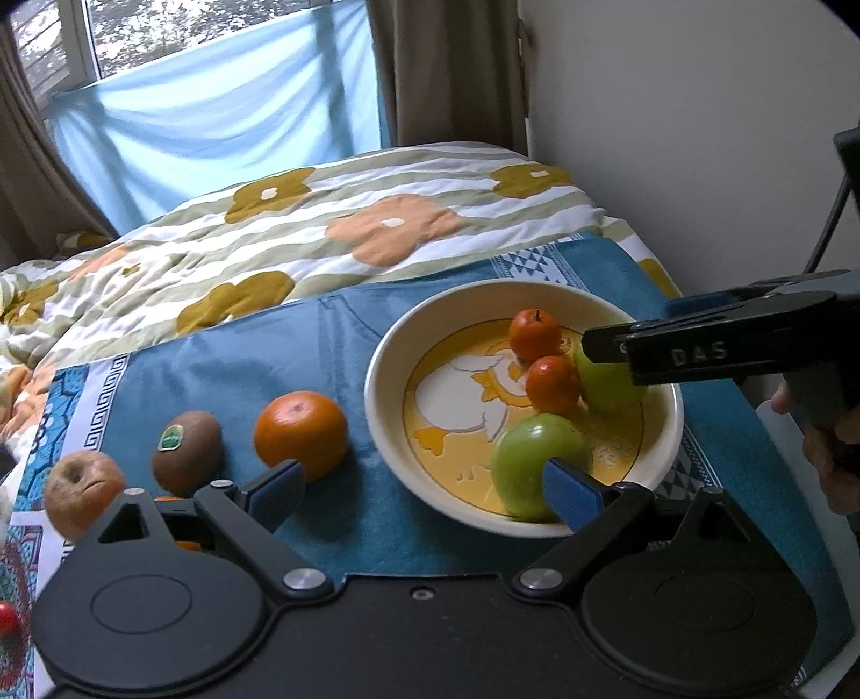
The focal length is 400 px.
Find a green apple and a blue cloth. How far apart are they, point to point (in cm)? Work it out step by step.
Green apple: pixel (542, 437), depth ≈ 19.0 cm
Blue cloth: pixel (285, 93), depth ≈ 118.4 cm
Gap across the image ≈ 123.9 cm
Depth gap = 118.4 − 19.0 = 99.4 cm
Distance = √(gap across the image² + depth gap²) = √(123.9² + 99.4²) = 158.8 cm
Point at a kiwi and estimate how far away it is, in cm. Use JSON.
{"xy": [189, 452], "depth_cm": 22.9}
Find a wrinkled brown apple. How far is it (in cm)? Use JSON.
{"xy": [94, 482], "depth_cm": 19.0}
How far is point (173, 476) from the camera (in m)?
0.222
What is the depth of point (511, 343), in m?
0.286
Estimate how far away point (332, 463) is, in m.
0.233
